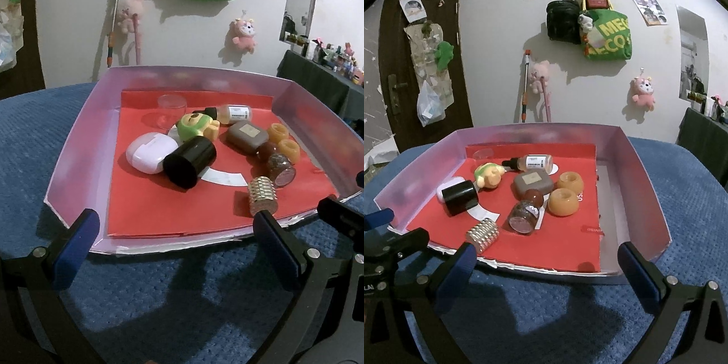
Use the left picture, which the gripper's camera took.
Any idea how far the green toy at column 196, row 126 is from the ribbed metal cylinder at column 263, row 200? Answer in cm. The distance is about 10.3 cm.
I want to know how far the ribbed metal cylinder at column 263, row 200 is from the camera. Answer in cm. 14.7 cm from the camera.
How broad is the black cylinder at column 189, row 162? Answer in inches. Close to 1.2 in.
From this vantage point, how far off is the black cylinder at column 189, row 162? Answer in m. I'd estimate 0.164 m.
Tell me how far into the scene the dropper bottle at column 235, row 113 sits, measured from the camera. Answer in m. Roughly 0.254 m from the viewpoint.
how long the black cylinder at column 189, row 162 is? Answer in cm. Probably 5.3 cm.
